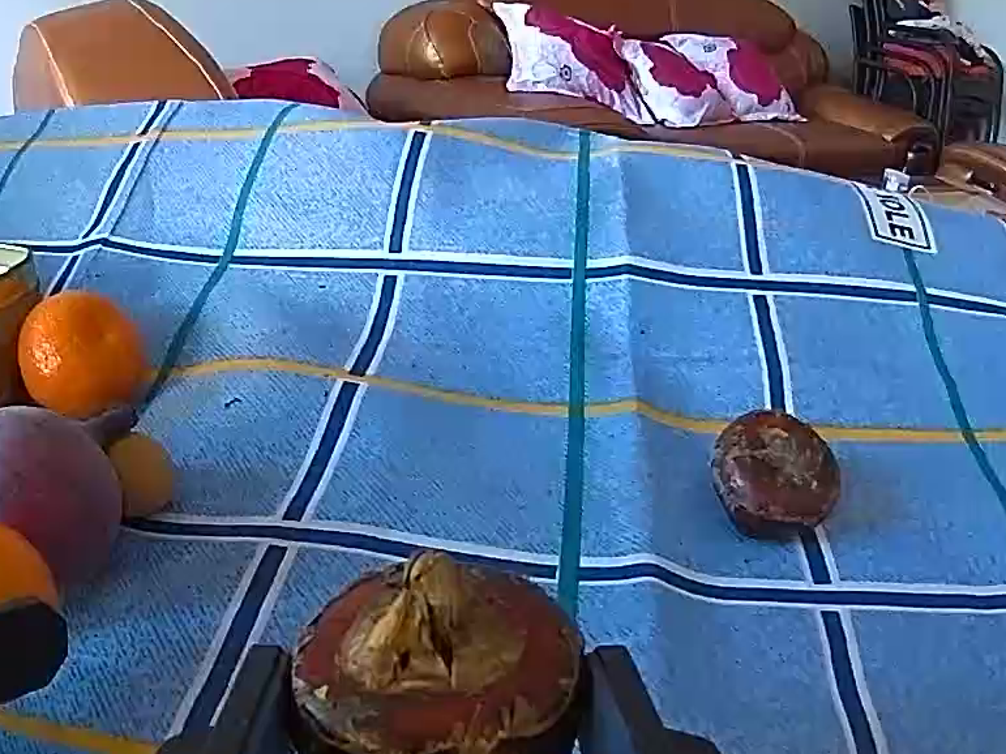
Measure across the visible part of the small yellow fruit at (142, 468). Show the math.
True size ≈ 2.5 cm
Endpoints: (133, 432), (155, 515)
Apparent size = sqrt((155 - 133)^2 + (515 - 432)^2) = 86 px
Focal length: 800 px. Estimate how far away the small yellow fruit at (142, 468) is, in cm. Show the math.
Distance from the camera = focal length * true size / apparent size = 800 * 2.5 / 86 = 23.3 cm
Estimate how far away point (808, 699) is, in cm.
17.8
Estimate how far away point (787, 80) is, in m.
2.79
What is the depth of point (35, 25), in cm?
125.2
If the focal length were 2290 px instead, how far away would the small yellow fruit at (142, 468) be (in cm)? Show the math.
Distance from the camera = focal length * true size / apparent size = 2290 * 2.5 / 86 = 66.6 cm
